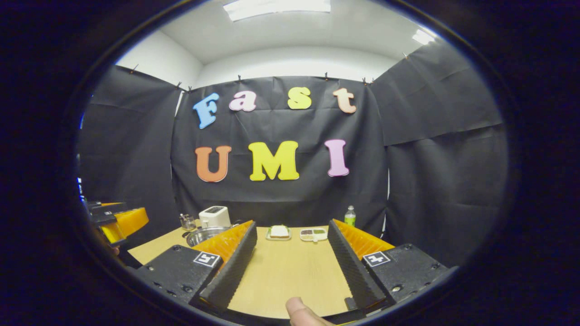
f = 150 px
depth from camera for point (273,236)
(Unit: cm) 74 centimeters
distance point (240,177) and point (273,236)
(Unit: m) 0.53 meters
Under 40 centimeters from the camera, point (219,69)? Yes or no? no
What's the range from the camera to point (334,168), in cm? 107 centimeters
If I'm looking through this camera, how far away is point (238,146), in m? 1.04 meters
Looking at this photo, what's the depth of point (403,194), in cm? 83 centimeters
